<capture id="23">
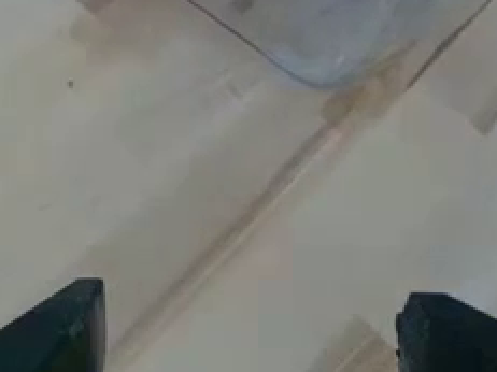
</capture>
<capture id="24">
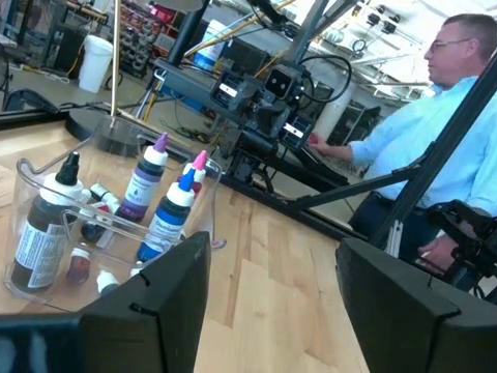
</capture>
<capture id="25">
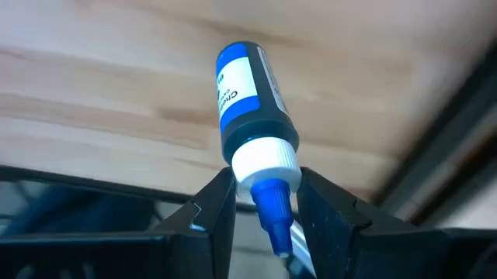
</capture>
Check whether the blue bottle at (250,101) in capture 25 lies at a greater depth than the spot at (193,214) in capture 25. Yes.
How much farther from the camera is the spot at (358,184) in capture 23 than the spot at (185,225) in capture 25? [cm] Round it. 25 cm.
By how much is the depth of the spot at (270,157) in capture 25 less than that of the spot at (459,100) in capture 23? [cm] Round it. 26 cm.
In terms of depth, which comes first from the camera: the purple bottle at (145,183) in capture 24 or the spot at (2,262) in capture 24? The spot at (2,262) in capture 24.
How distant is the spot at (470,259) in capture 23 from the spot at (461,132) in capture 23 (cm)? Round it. 7 cm.
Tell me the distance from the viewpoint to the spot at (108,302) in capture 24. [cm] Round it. 6 cm.
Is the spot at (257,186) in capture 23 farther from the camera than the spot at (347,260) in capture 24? Yes.
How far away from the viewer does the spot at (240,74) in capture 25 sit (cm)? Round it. 13 cm.
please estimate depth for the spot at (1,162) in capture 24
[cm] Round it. 41 cm.
